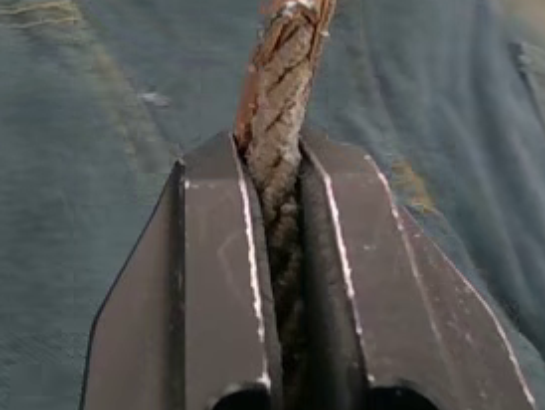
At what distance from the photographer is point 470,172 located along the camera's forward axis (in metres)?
0.260

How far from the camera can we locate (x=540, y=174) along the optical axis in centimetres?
28.0

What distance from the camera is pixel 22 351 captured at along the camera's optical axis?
15.6cm

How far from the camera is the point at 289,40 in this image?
0.085 m

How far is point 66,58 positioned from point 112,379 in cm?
15.1

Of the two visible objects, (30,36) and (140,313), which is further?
(30,36)

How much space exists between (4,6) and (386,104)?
122 mm

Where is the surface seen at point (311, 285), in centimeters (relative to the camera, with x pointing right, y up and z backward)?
(0.3, -0.7, -7.4)

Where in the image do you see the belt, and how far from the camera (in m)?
(285, 60), 0.085 m

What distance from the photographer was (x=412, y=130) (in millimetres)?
254

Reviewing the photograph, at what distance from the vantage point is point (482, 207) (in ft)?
0.830

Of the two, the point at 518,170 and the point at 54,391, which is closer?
the point at 54,391

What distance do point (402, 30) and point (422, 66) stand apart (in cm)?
1.4

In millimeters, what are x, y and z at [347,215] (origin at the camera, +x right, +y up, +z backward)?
(7, -1, -76)

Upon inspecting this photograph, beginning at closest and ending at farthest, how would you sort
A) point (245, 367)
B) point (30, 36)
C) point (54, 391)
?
point (245, 367) < point (54, 391) < point (30, 36)

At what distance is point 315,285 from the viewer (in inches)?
2.88

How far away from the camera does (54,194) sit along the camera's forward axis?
0.178 metres

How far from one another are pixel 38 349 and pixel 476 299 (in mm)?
110
